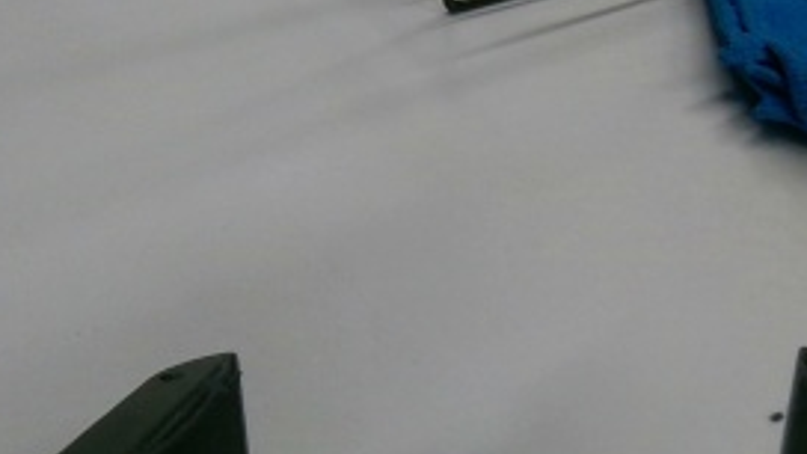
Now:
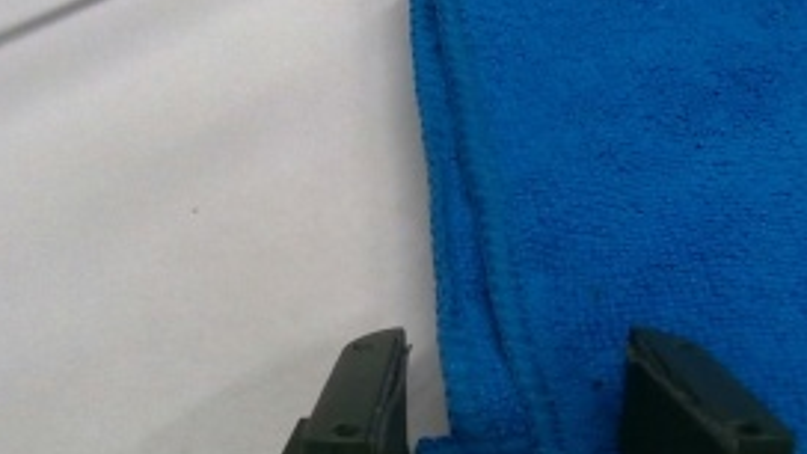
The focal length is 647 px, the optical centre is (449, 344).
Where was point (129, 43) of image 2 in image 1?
[632, 30]
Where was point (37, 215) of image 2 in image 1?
[613, 90]
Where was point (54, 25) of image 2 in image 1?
[594, 19]
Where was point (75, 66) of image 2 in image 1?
[609, 36]
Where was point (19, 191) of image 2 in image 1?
[601, 80]
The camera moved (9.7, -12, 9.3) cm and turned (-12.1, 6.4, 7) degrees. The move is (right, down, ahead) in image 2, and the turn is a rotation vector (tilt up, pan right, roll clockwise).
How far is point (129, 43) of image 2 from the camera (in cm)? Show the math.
Match in image 1: (632, 30)
Lens distortion: small
With the camera's turn undone = (632, 30) rotated by (12.1, -6.4, -7) degrees = (523, -170)
Shift in x = 523 − 129 = 394 px
Pixels from centre = 523 − 449 = 74 px
Depth = (focal length × move right − pixels from centre × move ahead) / shift = (647 × 9.7 − 74 × 9.3) / 394 = (6275.9 − 688.2) / 394 = 5587.7 / 394 = 14.2 cm
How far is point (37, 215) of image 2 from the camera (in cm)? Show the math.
Match in image 1: (613, 90)
Lens distortion: small
With the camera's turn undone = (613, 90) rotated by (12.1, -6.4, -7) degrees = (509, -93)
Shift in x = 509 − 37 = 472 px
Pixels from centre = 509 − 449 = 60 px
Depth = (focal length × move right − pixels from centre × move ahead) / shift = (647 × 9.7 − 60 × 9.3) / 472 = (6275.9 − 558) / 472 = 5717.9 / 472 = 12.1 cm
